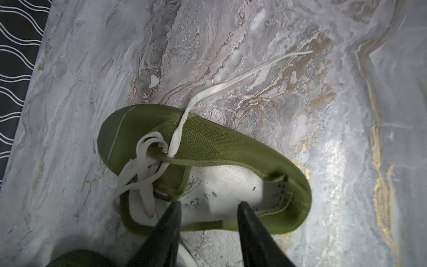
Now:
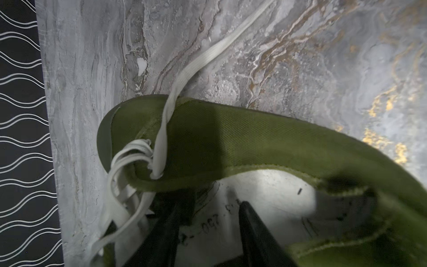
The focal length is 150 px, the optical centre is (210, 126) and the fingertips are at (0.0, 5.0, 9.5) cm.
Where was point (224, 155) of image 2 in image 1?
[216, 152]
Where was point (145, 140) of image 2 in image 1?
[161, 136]
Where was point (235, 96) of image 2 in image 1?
[222, 122]
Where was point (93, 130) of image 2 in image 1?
[85, 121]
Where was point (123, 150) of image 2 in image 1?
[148, 135]
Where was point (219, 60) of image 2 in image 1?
[216, 96]
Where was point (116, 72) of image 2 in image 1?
[128, 79]
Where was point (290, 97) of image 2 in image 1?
[256, 131]
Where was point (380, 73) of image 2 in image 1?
[301, 128]
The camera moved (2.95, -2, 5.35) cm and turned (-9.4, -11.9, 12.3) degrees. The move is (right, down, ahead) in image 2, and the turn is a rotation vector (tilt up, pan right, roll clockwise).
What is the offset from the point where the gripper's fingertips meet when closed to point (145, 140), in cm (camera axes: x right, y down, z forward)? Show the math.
In image 1: (161, 136)
Lens distortion: small
With the camera's turn undone = (161, 136) rotated by (9.4, 11.9, -12.3) degrees = (194, 118)
Parallax in x = 194 − 145 = 49 px
Pixels from centre = 194 − 210 = -16 px
Depth = (focal length × move right − pixels from centre × move ahead) / parallax = (150 × 2.95 − (-16) × 5.35) / 49 = (442.5 − (-85.6)) / 49 = 528.1 / 49 = 10.8 cm
Right of the camera = (x − centre x) × depth / focal length = (145 − 210) × 10.8 / 150 = -4.7 cm
Down from the camera = (y − centre y) × depth / focal length = (140 − 126) × 10.8 / 150 = 1.0 cm
From the fingertips = (right, down, depth) − fingertips = (-4.7, 1.0, 10.8) − (0.0, 5.0, 9.5) = (-4.7, -4.0, 1.3) cm
Between the fingers? no
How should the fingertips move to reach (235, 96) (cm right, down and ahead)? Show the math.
In image 1: (222, 122)
Lens distortion: small
With the camera's turn undone = (222, 122) rotated by (9.4, 11.9, -12.3) degrees = (251, 90)
Parallax in x = 251 − 235 = 16 px
Pixels from centre = 251 − 210 = 41 px
Depth = (focal length × move right − pixels from centre × move ahead) / parallax = (150 × 2.95 − 41 × 5.35) / 16 = (442.5 − 219.35) / 16 = 223.15 / 16 = 13.9 cm
Right of the camera ≈ 2.3 cm
Down from the camera ≈ -2.6 cm
From the fingertips = (right, down, depth) − fingertips = (2.3, -2.6, 13.9) − (0.0, 5.0, 9.5) = (2.3, -7.6, 4.4) cm
Between the fingers? no
